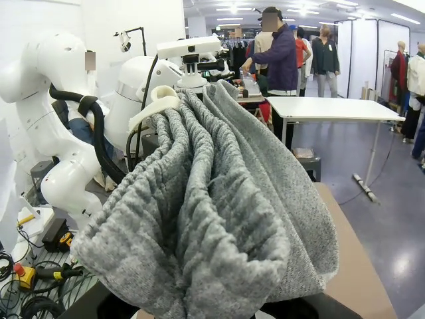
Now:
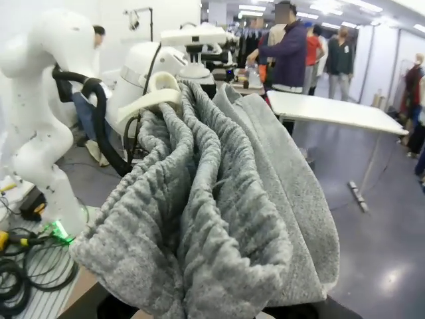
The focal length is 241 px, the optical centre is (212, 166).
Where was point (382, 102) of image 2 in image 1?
[371, 93]
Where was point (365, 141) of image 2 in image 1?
[360, 134]
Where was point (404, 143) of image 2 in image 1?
[398, 131]
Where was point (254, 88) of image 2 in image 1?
[253, 95]
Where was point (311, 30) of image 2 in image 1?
[296, 33]
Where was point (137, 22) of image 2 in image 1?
[128, 43]
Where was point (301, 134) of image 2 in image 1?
[299, 135]
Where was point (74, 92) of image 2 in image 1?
[70, 118]
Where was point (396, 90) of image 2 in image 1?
[382, 80]
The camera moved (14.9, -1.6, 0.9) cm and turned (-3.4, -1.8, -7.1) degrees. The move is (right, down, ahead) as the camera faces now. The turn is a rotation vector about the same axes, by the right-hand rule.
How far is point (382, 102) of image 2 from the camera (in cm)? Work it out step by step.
In image 1: (371, 93)
Lens distortion: too large to triangulate
Depth by eye ≈ 360.1 cm
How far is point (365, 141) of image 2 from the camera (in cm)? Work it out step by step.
In image 1: (360, 134)
Lens distortion: too large to triangulate
Depth by eye ≈ 323.3 cm
